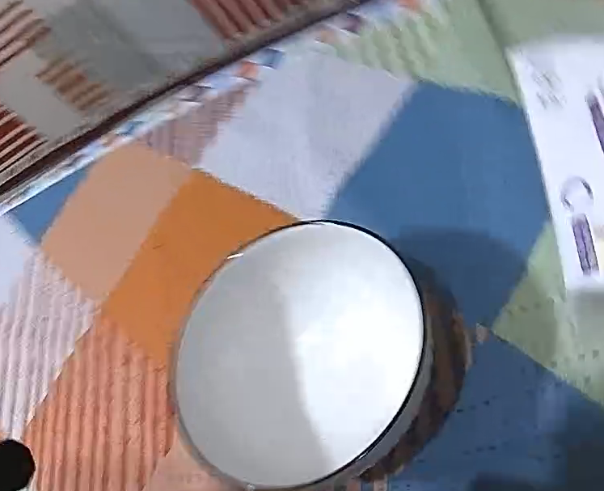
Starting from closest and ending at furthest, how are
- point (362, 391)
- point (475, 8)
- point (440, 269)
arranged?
point (362, 391) → point (440, 269) → point (475, 8)

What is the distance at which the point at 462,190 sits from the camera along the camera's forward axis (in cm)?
31.2

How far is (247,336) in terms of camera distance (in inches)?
11.31

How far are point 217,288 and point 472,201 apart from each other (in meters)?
0.14

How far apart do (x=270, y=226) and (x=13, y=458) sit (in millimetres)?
217

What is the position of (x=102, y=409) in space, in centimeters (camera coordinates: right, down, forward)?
(-12.4, 10.0, 35.1)

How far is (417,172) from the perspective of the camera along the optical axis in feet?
1.09

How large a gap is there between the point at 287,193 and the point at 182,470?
6.82 inches

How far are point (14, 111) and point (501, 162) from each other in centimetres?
127.7

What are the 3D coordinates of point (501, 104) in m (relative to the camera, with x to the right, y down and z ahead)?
(0.114, -0.084, 0.327)

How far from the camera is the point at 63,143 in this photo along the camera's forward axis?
1.39 m

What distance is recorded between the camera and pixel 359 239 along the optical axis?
25.9cm

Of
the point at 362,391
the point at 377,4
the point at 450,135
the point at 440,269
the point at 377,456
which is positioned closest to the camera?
the point at 377,456

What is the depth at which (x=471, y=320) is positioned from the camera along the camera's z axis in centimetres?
27.4

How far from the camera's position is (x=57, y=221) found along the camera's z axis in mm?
477

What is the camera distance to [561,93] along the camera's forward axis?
252 millimetres

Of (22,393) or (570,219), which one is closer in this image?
(570,219)

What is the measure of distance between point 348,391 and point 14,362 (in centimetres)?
28.2

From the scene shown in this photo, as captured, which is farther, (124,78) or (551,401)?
(124,78)

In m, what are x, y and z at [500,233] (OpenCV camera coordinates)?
(0.098, -0.009, 0.289)

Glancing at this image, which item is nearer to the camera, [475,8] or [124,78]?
[475,8]

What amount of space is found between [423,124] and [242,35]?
3.203 feet

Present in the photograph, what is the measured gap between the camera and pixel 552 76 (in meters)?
0.26
